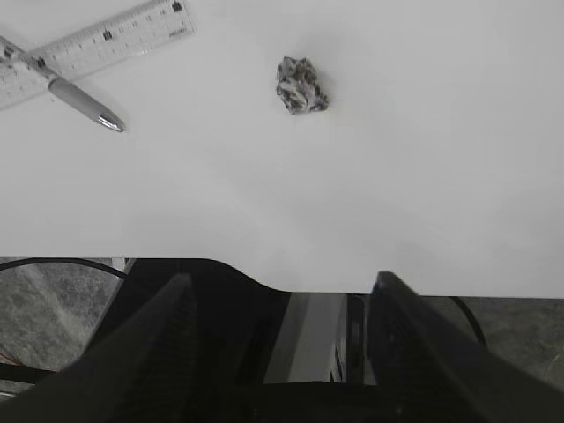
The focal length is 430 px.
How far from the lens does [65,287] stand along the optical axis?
1227 mm

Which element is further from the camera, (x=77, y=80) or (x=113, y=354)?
(x=77, y=80)

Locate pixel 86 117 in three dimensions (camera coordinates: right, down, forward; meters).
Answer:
(-0.138, -0.054, 0.305)

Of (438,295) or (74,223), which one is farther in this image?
(74,223)

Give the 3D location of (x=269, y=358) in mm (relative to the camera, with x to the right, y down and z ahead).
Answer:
(-21, 232, 616)

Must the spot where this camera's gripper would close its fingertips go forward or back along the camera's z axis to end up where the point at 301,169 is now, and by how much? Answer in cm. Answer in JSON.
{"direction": "forward", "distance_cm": 16.7}

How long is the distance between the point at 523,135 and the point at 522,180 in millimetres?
27

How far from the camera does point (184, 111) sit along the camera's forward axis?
293 mm

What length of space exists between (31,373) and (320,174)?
17.53 inches

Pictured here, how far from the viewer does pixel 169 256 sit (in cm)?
31.8

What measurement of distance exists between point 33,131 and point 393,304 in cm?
30.6

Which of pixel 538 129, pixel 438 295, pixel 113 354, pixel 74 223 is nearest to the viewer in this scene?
pixel 113 354

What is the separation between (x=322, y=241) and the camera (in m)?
0.30

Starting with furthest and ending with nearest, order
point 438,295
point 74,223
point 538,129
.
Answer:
point 74,223 > point 438,295 > point 538,129

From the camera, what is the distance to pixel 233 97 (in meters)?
0.29

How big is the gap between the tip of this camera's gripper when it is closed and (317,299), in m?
0.76

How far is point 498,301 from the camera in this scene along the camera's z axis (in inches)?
42.62

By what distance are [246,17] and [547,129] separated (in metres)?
0.20

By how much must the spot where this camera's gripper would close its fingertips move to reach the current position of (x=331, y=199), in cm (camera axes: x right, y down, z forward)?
(3.3, -2.2, 16.8)

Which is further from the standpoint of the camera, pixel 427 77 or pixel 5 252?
pixel 5 252

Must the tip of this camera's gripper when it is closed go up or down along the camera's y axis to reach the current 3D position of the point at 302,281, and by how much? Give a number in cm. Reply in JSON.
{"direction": "down", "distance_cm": 3.6}

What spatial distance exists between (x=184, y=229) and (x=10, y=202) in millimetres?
137

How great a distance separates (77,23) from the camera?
0.29 meters

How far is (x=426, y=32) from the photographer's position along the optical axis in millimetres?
259

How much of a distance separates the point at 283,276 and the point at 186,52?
165 millimetres

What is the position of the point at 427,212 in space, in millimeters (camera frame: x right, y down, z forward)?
(93, 12, 281)

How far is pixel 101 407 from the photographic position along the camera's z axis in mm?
62
